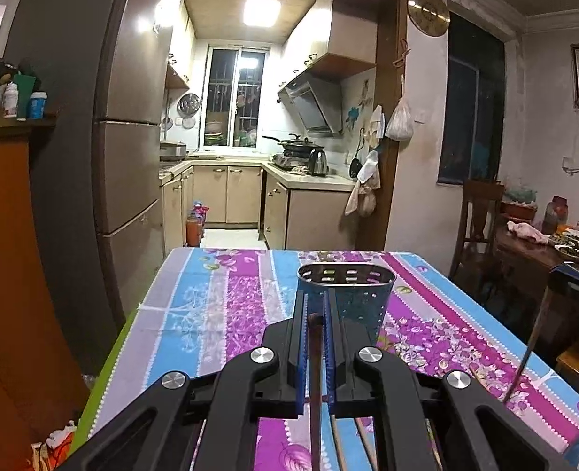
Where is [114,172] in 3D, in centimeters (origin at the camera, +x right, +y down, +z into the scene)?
(-56.0, -19.0, 78.6)

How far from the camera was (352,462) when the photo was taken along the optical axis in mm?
256

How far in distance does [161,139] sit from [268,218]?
5.729 ft

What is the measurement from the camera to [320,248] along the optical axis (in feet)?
6.615

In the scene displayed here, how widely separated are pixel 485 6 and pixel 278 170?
90.72 inches

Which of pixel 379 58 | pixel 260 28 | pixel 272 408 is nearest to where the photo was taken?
pixel 272 408

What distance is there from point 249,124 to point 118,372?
353.6 cm

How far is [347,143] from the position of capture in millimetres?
2280

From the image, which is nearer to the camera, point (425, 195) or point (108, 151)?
point (108, 151)

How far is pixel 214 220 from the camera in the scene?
3.259 meters

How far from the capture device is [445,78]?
1.502m

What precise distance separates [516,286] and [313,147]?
1765mm

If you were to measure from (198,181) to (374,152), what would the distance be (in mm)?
2041

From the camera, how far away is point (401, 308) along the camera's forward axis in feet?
1.941

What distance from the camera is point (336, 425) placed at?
1.025 feet

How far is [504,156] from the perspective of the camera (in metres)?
1.902

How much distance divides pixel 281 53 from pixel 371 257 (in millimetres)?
3337

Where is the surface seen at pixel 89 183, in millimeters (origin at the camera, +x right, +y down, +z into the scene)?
(-617, -150, 722)

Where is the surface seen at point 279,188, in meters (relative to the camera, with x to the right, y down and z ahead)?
(-0.079, -0.349, 2.153)

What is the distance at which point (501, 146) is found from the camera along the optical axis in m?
1.897

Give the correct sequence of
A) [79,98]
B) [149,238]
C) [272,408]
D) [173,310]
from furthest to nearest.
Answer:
[149,238]
[79,98]
[173,310]
[272,408]

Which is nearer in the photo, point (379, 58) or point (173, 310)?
point (173, 310)

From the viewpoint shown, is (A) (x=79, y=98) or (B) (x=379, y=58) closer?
(A) (x=79, y=98)
